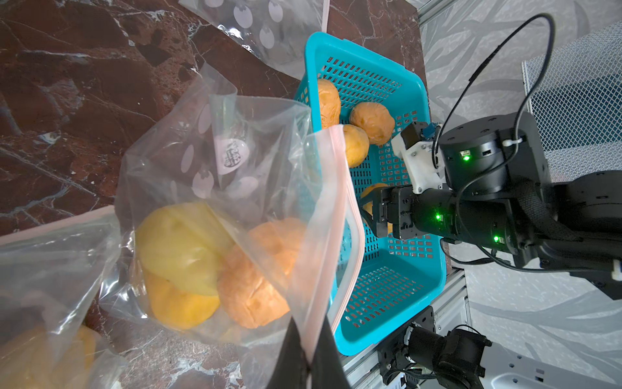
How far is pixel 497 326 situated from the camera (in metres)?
0.608

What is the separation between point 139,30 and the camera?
24.0 centimetres

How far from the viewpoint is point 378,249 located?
0.440 m

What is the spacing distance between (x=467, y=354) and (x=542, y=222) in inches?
11.58

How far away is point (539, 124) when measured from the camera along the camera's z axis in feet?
1.386

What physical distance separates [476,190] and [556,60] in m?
0.434

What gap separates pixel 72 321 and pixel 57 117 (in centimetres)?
18.5

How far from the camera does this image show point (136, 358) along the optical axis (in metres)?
0.218

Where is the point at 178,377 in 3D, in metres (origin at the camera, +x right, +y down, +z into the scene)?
(-0.143, 0.188, 0.237)

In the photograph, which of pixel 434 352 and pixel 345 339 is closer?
pixel 345 339

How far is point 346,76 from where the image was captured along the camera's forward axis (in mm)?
324

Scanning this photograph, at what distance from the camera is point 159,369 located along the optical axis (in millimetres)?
229

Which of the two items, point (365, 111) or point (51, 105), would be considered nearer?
point (51, 105)

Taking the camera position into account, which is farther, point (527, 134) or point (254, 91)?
point (254, 91)

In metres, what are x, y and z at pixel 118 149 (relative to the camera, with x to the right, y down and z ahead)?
(-0.196, -0.042, 0.223)

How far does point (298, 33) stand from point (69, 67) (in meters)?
0.292

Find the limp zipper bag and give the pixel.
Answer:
[235,141]

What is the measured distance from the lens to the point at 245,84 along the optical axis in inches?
12.10
